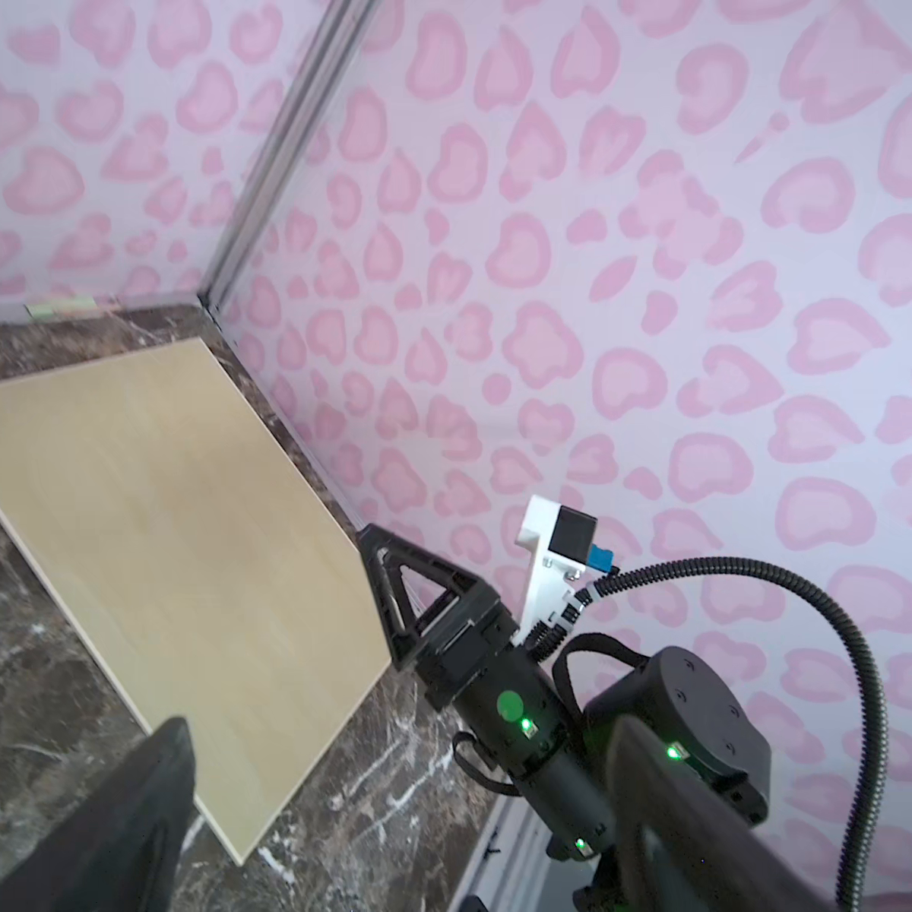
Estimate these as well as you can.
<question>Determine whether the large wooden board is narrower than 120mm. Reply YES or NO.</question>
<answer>NO</answer>
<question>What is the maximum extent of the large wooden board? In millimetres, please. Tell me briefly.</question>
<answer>The overall length of the large wooden board works out to 446mm.</answer>
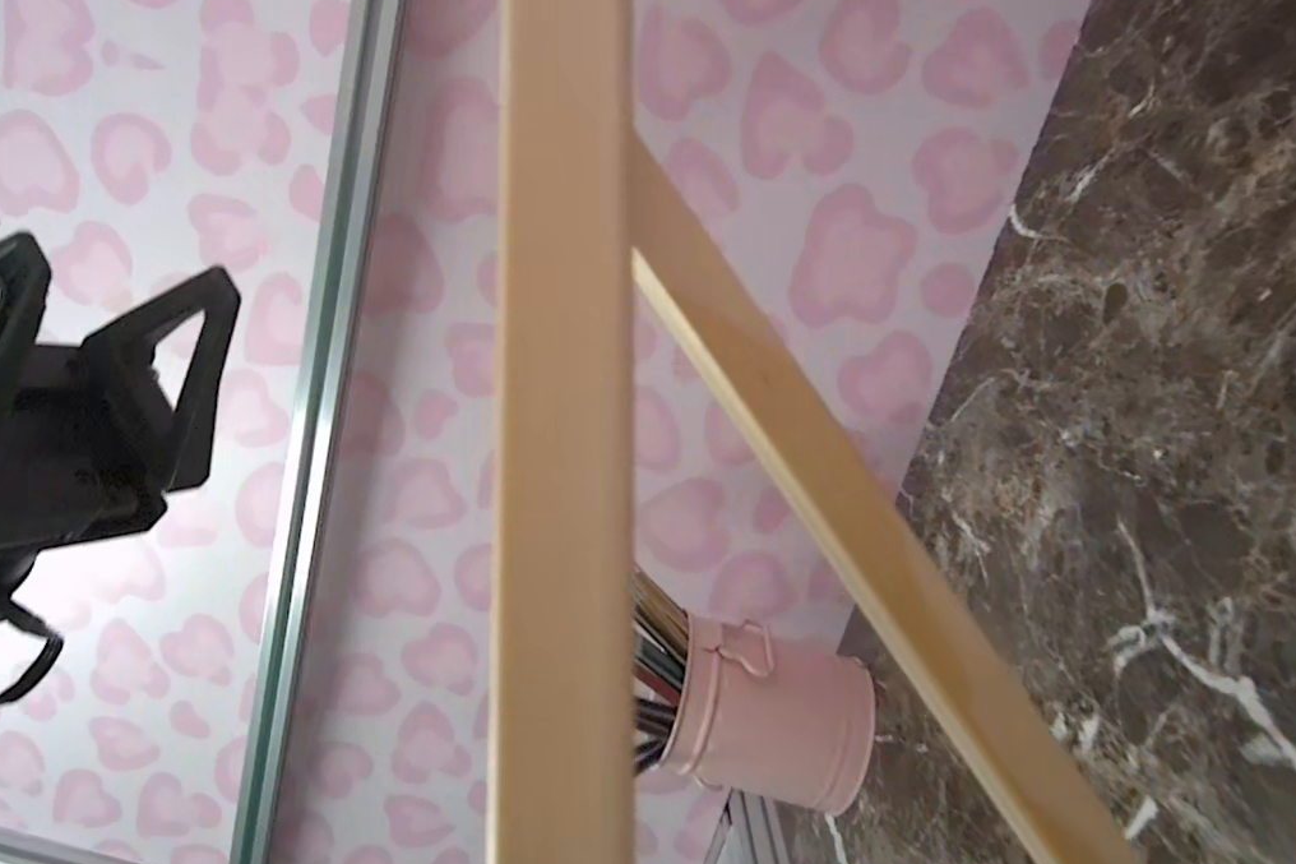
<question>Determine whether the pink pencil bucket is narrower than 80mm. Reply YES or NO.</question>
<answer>NO</answer>
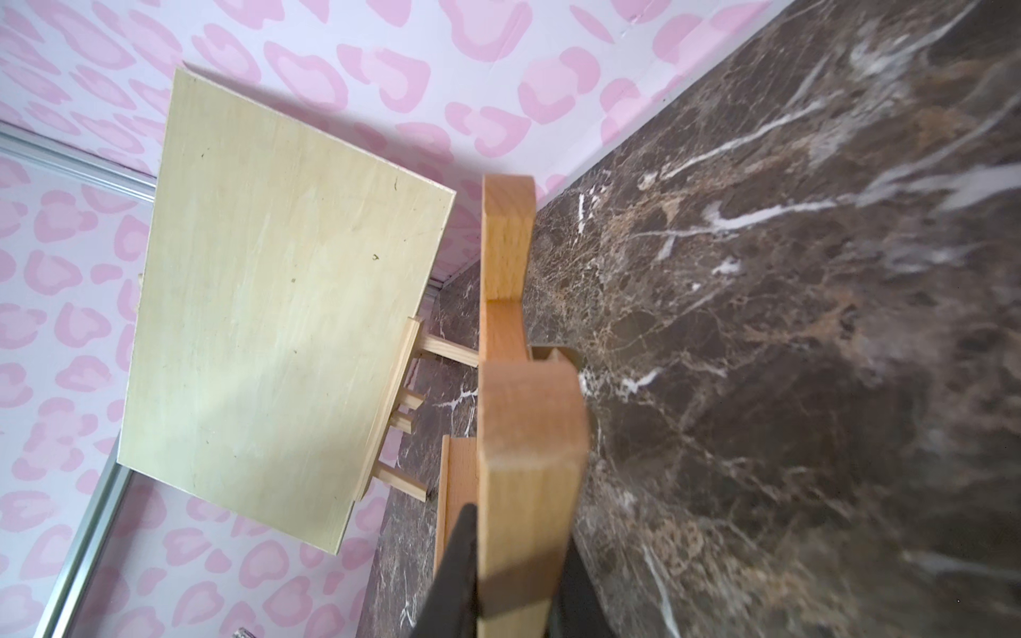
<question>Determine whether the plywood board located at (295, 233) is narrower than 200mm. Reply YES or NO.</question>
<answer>NO</answer>
